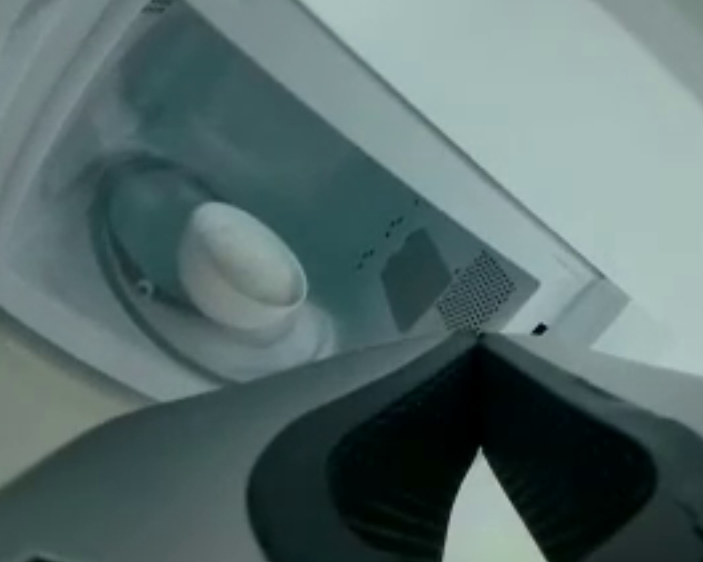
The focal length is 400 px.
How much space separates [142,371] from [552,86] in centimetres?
53.1

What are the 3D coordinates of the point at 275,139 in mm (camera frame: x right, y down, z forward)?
(-89, -148, 438)

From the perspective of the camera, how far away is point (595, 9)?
1.283 feet

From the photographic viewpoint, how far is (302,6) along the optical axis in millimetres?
145

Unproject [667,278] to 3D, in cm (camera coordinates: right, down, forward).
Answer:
(46.7, 3.1, 50.7)

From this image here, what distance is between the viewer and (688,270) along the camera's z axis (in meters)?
0.50

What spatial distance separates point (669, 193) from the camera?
459 millimetres

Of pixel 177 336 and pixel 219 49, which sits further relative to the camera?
pixel 219 49

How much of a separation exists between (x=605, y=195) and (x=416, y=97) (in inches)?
12.06

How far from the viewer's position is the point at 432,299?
356 mm

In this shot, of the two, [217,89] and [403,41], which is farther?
[403,41]

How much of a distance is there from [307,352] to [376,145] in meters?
0.21

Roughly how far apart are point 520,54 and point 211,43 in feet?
1.26

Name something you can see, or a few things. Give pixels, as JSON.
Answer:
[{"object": "glass turntable", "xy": [131, 235]}, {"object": "pale round bowl", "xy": [246, 262]}]

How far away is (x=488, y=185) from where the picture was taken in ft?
0.67

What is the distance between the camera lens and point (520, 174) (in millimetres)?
498

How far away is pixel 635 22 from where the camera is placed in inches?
15.03

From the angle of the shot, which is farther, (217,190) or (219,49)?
(217,190)
